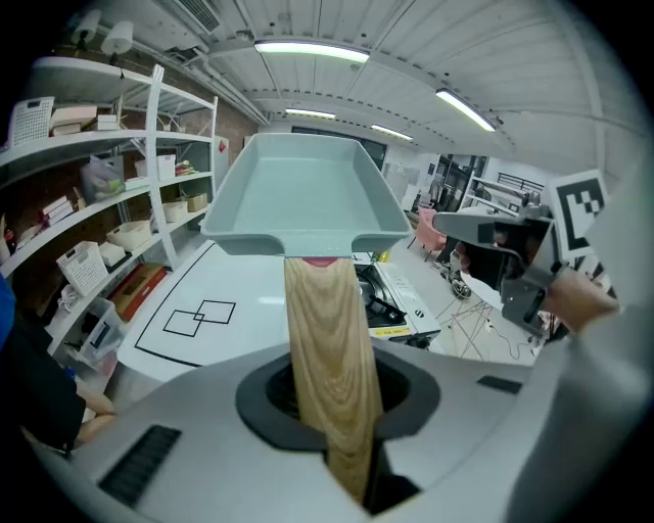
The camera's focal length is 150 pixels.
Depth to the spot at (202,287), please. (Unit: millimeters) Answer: 381
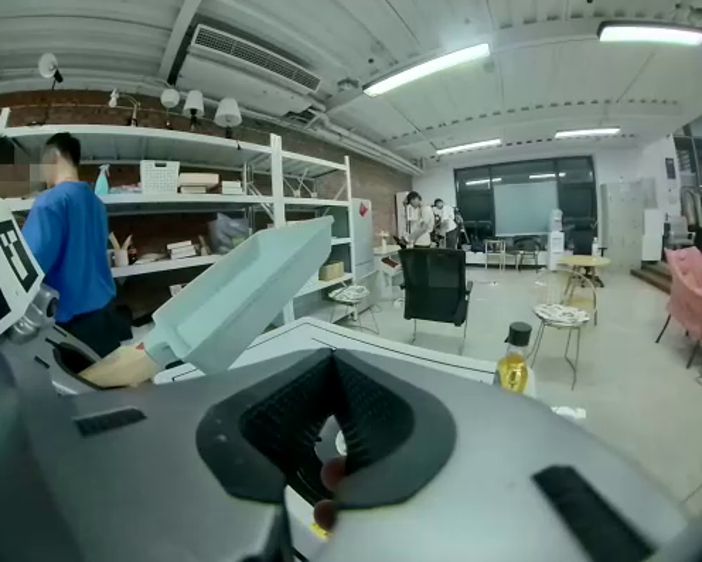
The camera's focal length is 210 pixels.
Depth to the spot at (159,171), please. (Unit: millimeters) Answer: 926
